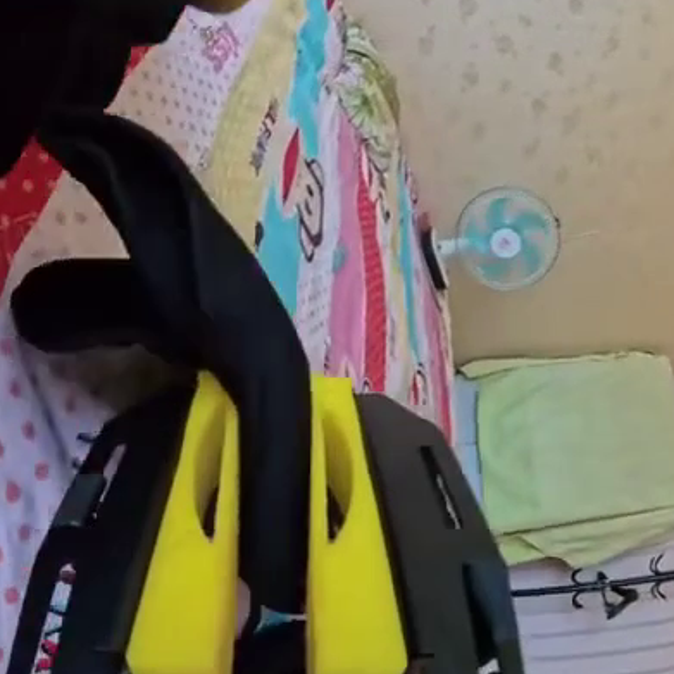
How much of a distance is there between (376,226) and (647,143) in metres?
1.21

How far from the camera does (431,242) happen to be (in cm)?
162.2

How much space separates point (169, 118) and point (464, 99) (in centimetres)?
136.7

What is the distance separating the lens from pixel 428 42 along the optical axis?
4.369 ft

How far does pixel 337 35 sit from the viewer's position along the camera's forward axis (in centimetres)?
114.6

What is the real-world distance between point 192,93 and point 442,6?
119.4 cm

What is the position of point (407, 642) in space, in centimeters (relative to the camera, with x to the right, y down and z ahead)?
(1.2, 4.5, 6.4)

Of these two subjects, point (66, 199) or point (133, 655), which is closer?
point (133, 655)

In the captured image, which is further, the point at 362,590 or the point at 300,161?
the point at 300,161

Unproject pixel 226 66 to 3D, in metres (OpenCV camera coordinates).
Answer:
(-0.116, -0.307, 0.497)

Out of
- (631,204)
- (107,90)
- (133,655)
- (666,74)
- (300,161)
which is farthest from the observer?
(631,204)

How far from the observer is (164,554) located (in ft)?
0.23

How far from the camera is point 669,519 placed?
6.160ft

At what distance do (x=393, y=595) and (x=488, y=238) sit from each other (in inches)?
64.17

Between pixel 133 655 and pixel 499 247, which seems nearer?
pixel 133 655

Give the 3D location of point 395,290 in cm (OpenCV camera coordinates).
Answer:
(13.1, -10.3, 108.5)

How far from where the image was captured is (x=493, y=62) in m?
1.36

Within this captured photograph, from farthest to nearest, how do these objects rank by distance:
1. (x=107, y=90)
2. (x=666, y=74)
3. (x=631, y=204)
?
(x=631, y=204) > (x=666, y=74) > (x=107, y=90)

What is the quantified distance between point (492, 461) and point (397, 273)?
4.507 ft

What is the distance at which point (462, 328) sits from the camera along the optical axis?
7.533 ft

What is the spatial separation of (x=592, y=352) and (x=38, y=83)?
2645mm

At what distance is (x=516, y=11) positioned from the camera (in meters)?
1.23

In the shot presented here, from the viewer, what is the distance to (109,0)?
0.452 feet
